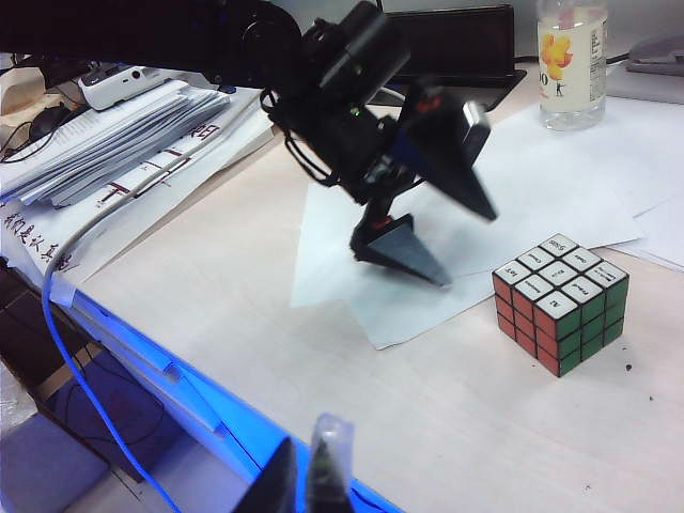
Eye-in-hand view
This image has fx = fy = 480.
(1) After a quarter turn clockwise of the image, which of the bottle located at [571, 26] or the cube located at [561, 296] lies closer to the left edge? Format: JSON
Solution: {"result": "the cube"}
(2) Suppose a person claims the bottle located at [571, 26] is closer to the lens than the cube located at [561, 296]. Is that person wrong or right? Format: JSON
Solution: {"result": "wrong"}
